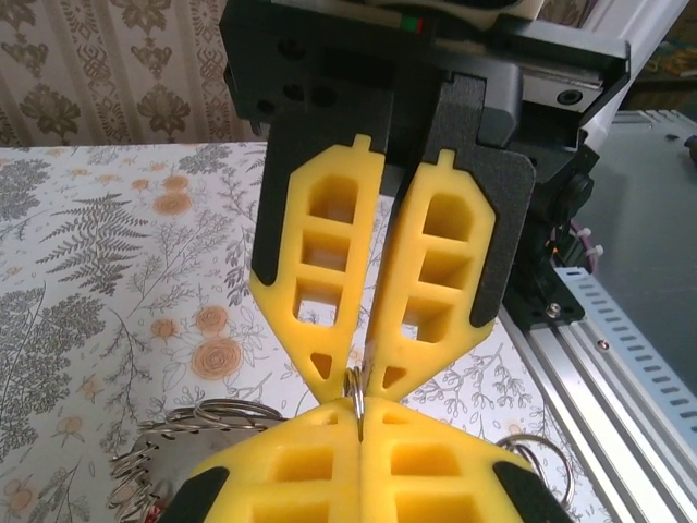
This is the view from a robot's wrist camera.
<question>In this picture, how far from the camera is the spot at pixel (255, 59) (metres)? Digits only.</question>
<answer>0.102</answer>
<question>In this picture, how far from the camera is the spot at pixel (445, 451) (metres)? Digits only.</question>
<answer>0.070</answer>
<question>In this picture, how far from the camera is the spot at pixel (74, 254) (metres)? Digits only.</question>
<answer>0.407</answer>
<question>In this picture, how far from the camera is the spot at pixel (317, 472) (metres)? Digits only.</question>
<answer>0.073</answer>
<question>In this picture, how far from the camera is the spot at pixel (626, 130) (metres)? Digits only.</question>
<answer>0.731</answer>
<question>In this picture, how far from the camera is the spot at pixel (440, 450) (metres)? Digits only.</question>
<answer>0.070</answer>
